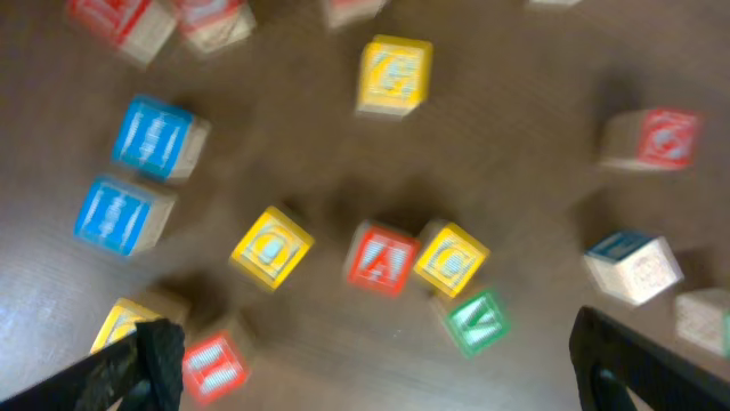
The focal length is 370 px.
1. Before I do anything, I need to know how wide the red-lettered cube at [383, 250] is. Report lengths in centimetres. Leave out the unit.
3.4
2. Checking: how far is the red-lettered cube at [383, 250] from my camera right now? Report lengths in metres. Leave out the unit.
0.200
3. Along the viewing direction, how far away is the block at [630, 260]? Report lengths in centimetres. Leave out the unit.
21.4
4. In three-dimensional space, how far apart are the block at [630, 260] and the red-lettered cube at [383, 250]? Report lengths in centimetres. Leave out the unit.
14.5
